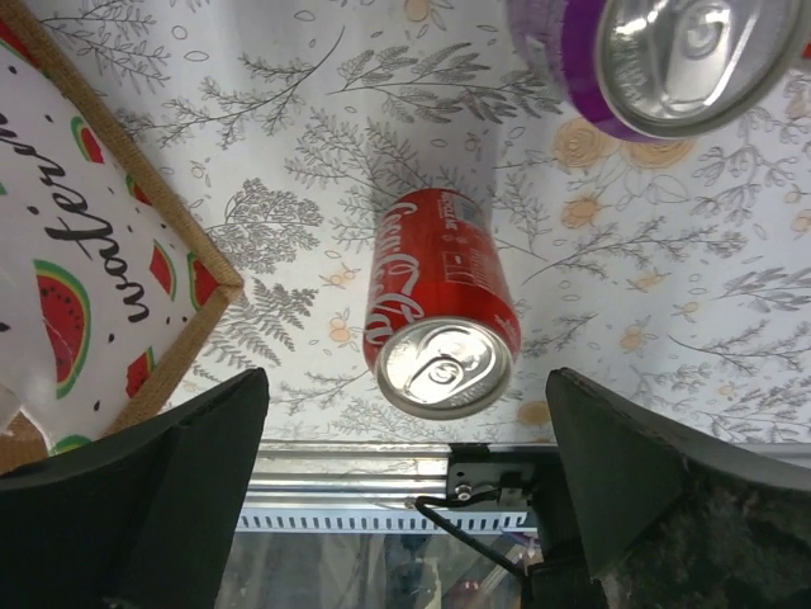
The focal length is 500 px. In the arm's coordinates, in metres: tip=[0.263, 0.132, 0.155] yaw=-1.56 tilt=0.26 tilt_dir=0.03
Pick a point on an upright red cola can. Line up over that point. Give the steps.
Upright red cola can: pixel (437, 310)
Going straight down, the gripper lands at: (409, 278)
Offset right in the image: about 0.011 m
Offset up in the image: about -0.003 m
Image right, in the arm's axes = (cos(yaw), sin(yaw)) = (cos(-1.56), sin(-1.56)) = (0.011, -1.000)
Image up, in the arm's axes = (-sin(yaw), cos(yaw)) = (1.000, 0.011)
Move = offset right * image right + offset up * image up = 0.011 * (0.011, -1.000) + (-0.003) * (1.000, 0.011) = (-0.003, -0.011) m
New position = tip + move = (0.263, 0.132) + (-0.003, -0.011) = (0.260, 0.121) m
Length of the move = sqrt((-0.003)^2 + (-0.011)^2) = 0.011 m
Lined up before moving (within 0.02 m)? 0.011 < 0.02, so yes
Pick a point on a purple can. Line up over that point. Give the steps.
Purple can: pixel (645, 62)
Going straight down, the gripper lands at: (409, 278)
Offset right in the image: about 0.063 m
Offset up in the image: about 0.079 m
Image right, in the arm's axes = (cos(yaw), sin(yaw)) = (cos(-1.56), sin(-1.56)) = (0.011, -1.000)
Image up, in the arm's axes = (-sin(yaw), cos(yaw)) = (1.000, 0.011)
Move = offset right * image right + offset up * image up = 0.063 * (0.011, -1.000) + 0.079 * (1.000, 0.011) = (0.080, -0.062) m
New position = tip + move = (0.263, 0.132) + (0.080, -0.062) = (0.343, 0.070) m
Length of the move = sqrt(0.080^2 + (-0.062)^2) = 0.101 m
Lined up before moving (within 0.02 m)? 0.101 >= 0.02, so no
